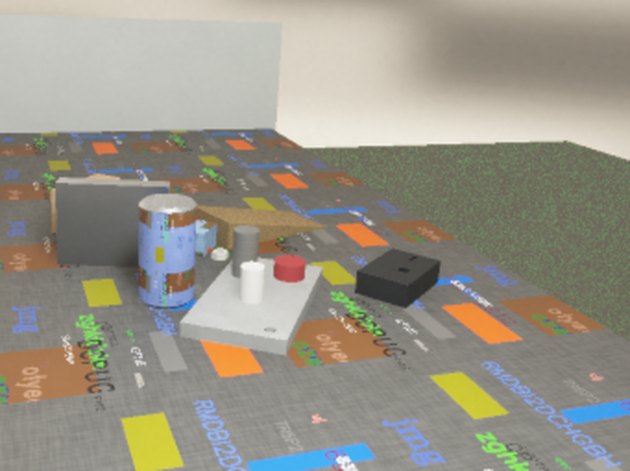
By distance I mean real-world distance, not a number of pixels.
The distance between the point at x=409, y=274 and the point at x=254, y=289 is 0.208 m.
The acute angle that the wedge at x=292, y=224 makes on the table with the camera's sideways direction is 42°.
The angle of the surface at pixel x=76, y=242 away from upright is 0°.
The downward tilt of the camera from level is 19°.
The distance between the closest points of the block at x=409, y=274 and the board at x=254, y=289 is 0.046 m.
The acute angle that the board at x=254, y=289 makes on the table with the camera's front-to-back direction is 9°.
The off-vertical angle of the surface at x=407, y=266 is 90°.
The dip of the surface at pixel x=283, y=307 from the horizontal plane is 0°.
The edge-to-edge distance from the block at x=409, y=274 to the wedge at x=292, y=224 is 0.171 m.
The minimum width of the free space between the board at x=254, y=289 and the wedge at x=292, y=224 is 0.064 m.
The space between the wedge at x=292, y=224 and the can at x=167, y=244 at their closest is 0.154 m.
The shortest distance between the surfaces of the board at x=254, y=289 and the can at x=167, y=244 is 0.016 m.
